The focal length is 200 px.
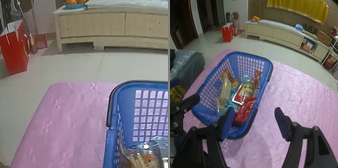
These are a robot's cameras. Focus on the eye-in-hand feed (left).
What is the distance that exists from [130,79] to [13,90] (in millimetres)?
823

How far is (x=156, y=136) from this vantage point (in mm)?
299

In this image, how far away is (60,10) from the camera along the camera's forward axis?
1.55m

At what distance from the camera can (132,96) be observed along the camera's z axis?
0.28m

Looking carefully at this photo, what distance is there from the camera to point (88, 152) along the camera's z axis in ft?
1.08

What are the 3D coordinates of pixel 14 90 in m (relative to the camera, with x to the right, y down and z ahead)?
(-0.507, 0.018, 1.352)

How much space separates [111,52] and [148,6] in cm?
47.0

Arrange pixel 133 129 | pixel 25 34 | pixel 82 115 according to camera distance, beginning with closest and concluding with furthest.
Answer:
pixel 133 129
pixel 82 115
pixel 25 34

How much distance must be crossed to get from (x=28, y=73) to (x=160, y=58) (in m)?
1.03

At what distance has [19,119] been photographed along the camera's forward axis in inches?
42.92

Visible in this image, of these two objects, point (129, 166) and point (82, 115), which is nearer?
point (129, 166)

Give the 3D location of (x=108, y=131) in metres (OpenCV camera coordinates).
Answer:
(0.027, 0.052, 0.210)

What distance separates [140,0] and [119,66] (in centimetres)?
60.5

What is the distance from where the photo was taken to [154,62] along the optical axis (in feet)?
4.51

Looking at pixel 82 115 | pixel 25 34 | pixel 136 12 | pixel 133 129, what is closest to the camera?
pixel 133 129

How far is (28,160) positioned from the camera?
338 mm

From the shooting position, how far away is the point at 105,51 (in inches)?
62.58

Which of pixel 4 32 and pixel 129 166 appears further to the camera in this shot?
pixel 4 32

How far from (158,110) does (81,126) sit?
16.3 centimetres

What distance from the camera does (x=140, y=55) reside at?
4.826ft

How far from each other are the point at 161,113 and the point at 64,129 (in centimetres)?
19.6

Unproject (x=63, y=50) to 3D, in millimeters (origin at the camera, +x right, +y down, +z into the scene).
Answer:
(-190, -298, 1720)

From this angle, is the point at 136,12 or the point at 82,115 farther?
the point at 136,12
